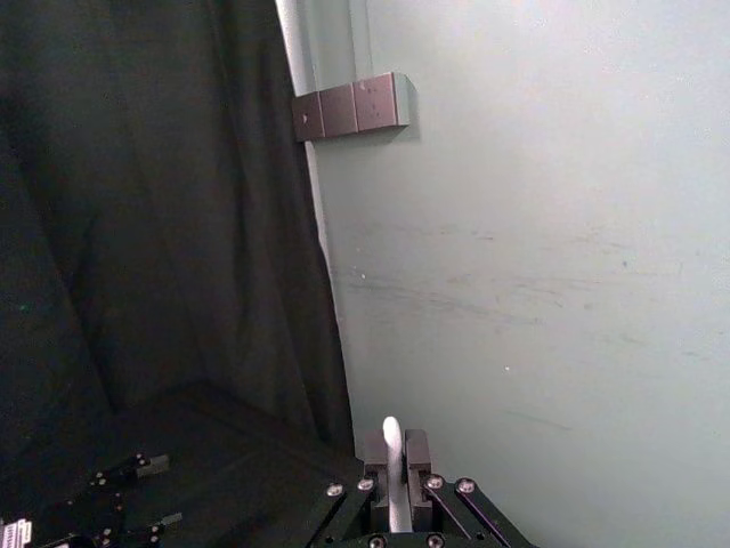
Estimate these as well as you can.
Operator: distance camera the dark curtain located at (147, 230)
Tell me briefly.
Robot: From where the picture was taken, the dark curtain located at (147, 230) is about 0.860m away.
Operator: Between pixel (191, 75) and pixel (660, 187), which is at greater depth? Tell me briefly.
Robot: Of pixel (191, 75) and pixel (660, 187), the more remote from the camera is pixel (191, 75).
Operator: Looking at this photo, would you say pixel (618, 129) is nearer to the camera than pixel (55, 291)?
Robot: Yes
